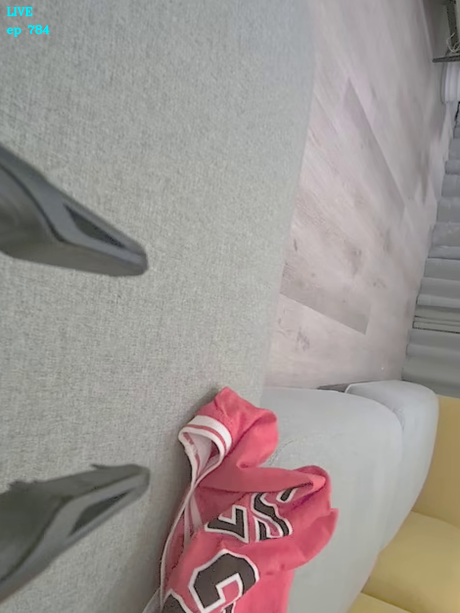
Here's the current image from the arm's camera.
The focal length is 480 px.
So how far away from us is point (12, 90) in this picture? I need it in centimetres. 18.2
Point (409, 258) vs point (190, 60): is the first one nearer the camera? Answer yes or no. No.
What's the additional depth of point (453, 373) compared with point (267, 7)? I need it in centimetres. 310.3
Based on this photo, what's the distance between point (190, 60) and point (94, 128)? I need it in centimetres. 9.0
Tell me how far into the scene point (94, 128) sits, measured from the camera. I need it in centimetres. 21.8
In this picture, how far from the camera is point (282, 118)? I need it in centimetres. 40.2
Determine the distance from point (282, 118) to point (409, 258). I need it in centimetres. 283.6
